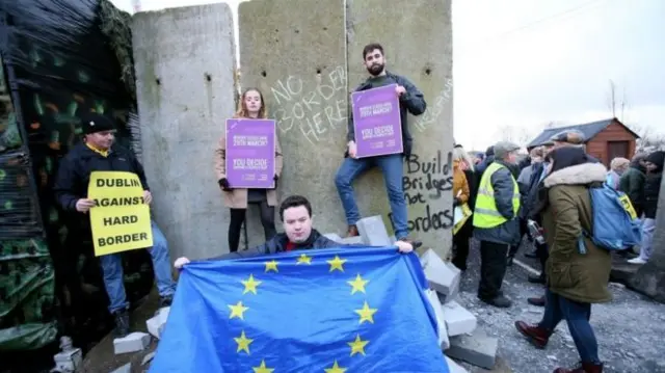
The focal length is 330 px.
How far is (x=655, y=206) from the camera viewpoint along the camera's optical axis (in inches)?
209

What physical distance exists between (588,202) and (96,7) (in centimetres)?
560

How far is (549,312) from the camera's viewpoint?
308 centimetres

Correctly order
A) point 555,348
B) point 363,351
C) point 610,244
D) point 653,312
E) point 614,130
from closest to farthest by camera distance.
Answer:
point 363,351, point 610,244, point 555,348, point 653,312, point 614,130

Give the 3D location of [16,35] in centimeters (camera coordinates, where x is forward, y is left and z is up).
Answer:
(296, 281, 134)

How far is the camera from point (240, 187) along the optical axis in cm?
369

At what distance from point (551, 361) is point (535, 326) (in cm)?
35

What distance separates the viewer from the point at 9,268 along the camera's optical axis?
9.73 feet

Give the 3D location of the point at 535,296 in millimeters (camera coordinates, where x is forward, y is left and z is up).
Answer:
(4211, -2566, -1391)

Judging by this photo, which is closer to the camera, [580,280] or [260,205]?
[580,280]

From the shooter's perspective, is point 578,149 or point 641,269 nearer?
point 578,149

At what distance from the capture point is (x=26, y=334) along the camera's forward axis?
2.95m

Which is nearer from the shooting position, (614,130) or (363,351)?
(363,351)

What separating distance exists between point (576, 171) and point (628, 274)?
3293 mm

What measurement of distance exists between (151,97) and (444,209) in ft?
13.3

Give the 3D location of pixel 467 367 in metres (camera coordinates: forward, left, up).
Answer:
(2.81, -1.13, -1.52)

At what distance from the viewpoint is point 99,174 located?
3072mm

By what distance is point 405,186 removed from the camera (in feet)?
13.5

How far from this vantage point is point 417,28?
13.1 feet

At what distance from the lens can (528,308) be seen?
3932 mm

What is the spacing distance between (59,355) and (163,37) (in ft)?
12.1

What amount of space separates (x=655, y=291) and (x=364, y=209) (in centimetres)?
389

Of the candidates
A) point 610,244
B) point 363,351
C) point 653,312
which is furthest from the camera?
point 653,312
